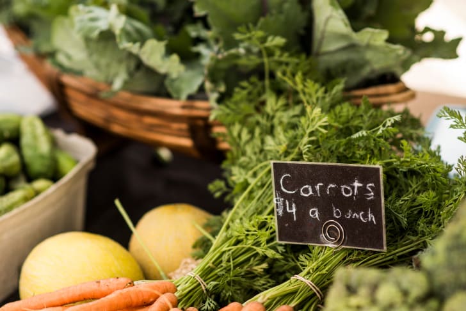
Q: Give the depth of the cantaloupe at (166, 237) relative to the camera. I need it in centimeters.
A: roughly 75.0 cm
Q: Which one's further back, the leafy green vegetable at (112, 48) or the chalkboard sign at (329, 205)?
A: the leafy green vegetable
Q: how far away is the produce container at (156, 109) from the cantaloupe at (166, 237)
I need it in centimeters.
A: roughly 20.1 cm
Q: Give me the direct distance from the cucumber at (36, 148) to the chalkboard sign at (329, 205). I need it in centimeters.
A: roughly 45.3 cm
Q: Is it point (175, 142) or point (357, 152) that's closer to the camera?
A: point (357, 152)
Q: Is the produce container at (156, 109) in excess of 200 cm from the lens?
A: no
Q: How far would I have to move to get from the leafy green vegetable at (112, 48) to point (200, 120) in a straight line, in centimeters?
A: roughly 15.4 cm
